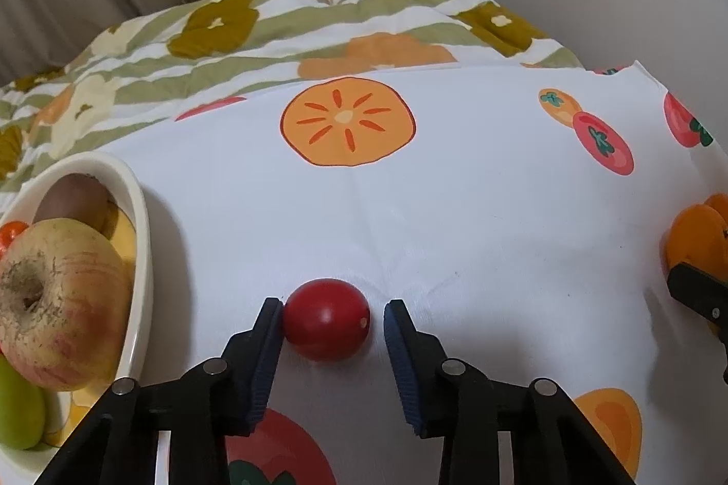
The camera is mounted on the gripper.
Q1. I'm wondering whether the small red tomato near (327, 321) is less wide than 1 cm. Write 1 for yes and 0 for no.
A1. 0

Q2. I'd like the distance from the camera to the cream bowl near (142, 241).
A2. 11.6 cm

Q3. Between the white fruit-print cloth near (466, 231) and the striped flowered quilt near (234, 46), which is further from where the shot was taken?
A3. the striped flowered quilt

